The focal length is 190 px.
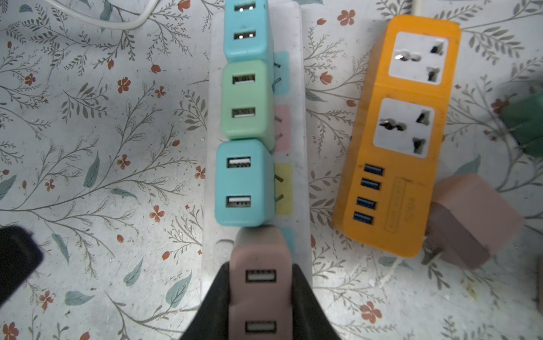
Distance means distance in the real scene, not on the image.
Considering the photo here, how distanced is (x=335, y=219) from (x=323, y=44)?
14.9 centimetres

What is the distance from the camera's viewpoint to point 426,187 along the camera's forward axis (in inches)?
4.86

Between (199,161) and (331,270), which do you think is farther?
(199,161)

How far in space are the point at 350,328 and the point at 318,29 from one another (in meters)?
0.24

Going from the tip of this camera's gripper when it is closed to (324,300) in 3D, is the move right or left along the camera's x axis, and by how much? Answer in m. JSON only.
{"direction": "right", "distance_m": 0.048}

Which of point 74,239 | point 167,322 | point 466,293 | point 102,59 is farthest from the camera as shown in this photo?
point 102,59

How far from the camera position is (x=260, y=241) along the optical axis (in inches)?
3.28

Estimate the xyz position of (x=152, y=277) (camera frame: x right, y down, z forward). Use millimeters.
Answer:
(-99, 92, 171)

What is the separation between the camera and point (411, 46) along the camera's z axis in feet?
0.45

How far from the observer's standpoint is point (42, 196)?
20.0 centimetres

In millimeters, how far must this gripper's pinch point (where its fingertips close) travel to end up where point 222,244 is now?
50

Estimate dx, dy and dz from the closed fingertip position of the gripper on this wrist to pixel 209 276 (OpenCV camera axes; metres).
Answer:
(-0.038, 0.021, 0.039)

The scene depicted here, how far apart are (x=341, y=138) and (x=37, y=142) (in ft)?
1.05

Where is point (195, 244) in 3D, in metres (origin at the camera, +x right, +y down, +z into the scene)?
(-0.060, 0.064, 0.170)

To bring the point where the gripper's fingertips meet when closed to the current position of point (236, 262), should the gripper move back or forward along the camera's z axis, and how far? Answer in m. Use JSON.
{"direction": "back", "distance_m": 0.017}

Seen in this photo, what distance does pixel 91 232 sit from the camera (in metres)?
0.19

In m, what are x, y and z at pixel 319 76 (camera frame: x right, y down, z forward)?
(0.053, -0.078, 0.177)

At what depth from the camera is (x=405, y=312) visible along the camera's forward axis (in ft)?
0.46

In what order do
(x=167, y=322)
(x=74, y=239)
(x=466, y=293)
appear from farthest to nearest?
(x=74, y=239), (x=167, y=322), (x=466, y=293)

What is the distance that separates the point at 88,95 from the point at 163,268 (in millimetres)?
194

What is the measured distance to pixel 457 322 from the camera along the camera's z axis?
0.445 ft

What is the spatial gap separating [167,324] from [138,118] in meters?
0.18

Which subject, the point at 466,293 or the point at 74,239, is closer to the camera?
the point at 466,293

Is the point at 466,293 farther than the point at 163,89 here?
No

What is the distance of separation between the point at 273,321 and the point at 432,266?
0.14m

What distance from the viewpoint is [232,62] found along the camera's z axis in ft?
0.36

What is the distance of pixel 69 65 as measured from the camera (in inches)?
8.68
